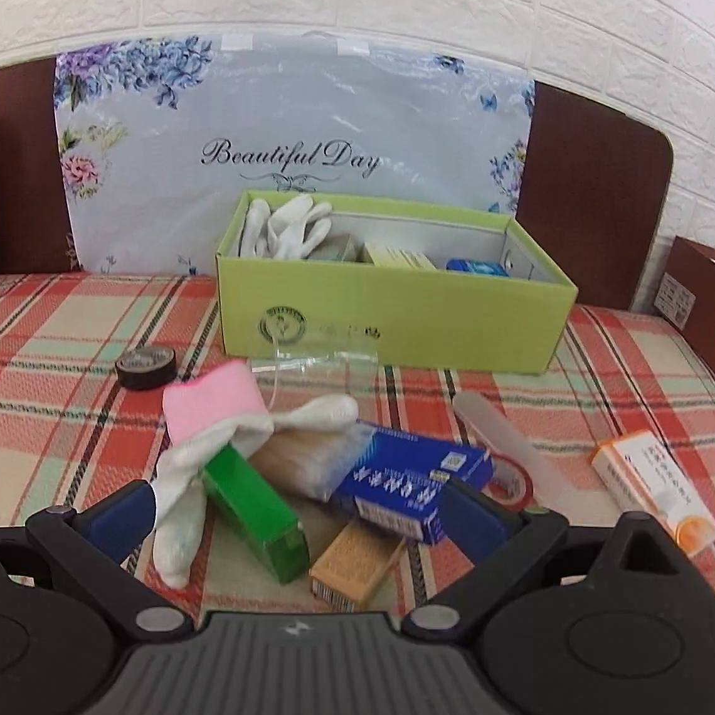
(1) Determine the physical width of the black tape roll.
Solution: Approx. 4.6 cm
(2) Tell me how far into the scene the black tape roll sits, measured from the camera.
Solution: Approx. 33.3 cm
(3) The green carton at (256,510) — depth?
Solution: Approx. 19.6 cm
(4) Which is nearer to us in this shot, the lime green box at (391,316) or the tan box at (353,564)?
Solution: The tan box
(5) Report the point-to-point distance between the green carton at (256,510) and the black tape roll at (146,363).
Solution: Approx. 17.8 cm
